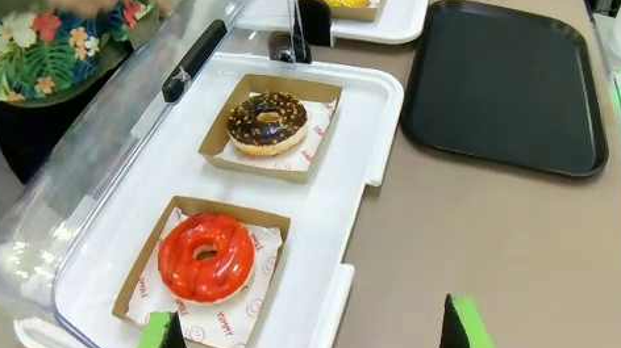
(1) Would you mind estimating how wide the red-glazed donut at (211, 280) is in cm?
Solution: ~8.8cm.
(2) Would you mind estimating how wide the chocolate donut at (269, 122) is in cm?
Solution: ~9.2cm.
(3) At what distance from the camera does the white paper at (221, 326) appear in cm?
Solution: ~41.8cm.
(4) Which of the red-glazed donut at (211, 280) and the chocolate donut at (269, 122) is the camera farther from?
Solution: The chocolate donut.
